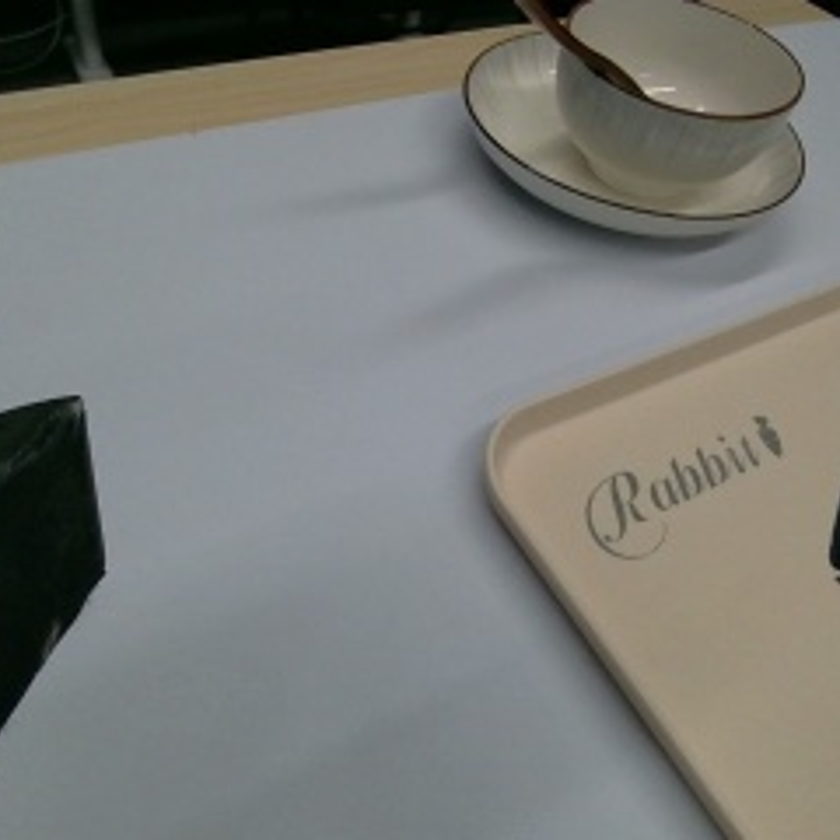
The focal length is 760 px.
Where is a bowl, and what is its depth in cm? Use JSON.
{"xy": [666, 141], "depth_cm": 33.2}
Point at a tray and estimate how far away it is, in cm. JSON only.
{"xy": [666, 470], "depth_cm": 28.5}
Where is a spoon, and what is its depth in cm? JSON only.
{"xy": [610, 75], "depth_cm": 33.1}
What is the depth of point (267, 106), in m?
0.455
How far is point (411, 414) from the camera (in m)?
0.289
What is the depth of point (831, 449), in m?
0.304
